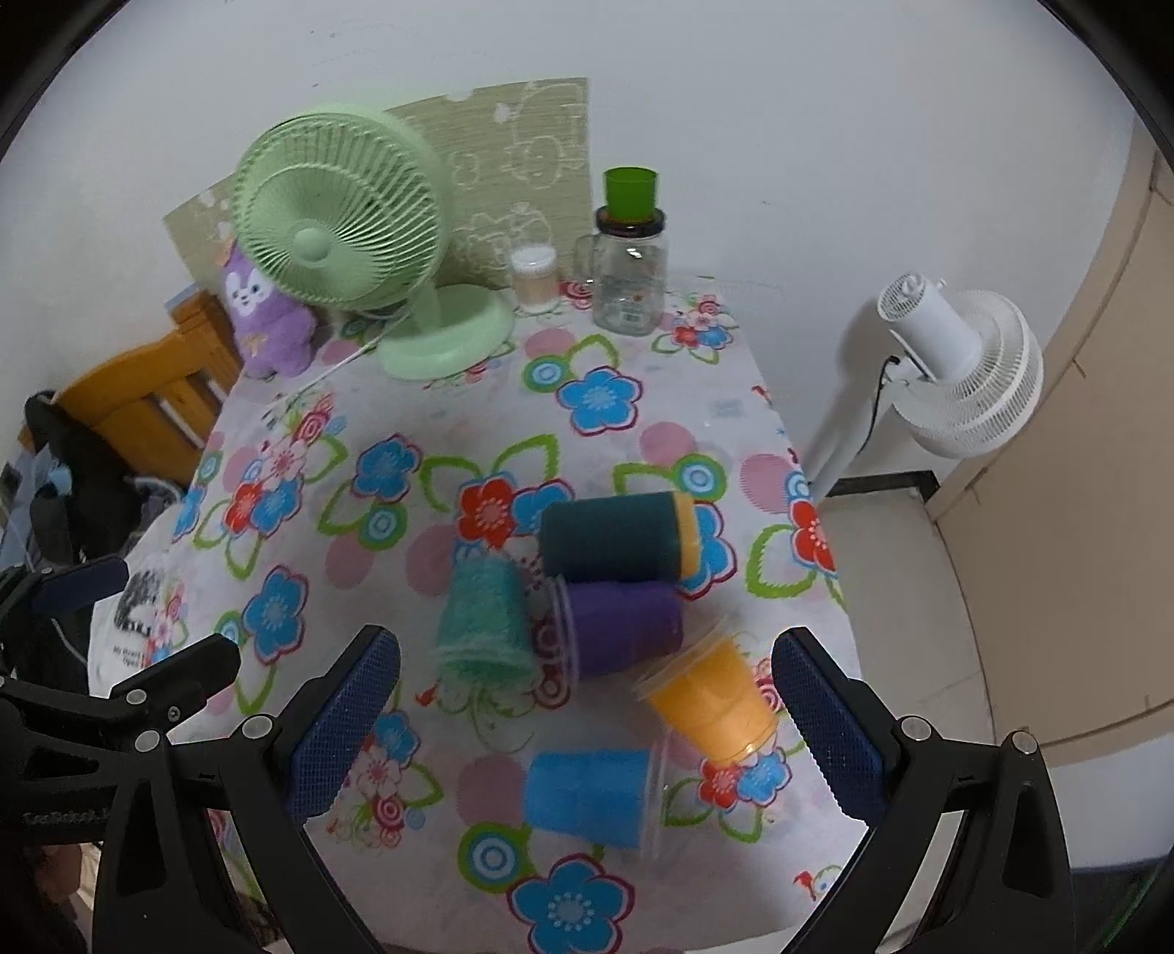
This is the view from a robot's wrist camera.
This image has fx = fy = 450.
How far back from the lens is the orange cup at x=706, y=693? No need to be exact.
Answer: About 0.24 metres
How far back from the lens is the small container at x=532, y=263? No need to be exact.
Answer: About 0.46 metres
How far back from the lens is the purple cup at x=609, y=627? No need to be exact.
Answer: About 0.26 metres
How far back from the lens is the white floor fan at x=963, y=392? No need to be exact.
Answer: About 0.45 metres
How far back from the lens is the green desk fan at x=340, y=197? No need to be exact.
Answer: About 0.24 metres
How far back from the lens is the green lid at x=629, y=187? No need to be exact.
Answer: About 0.34 metres
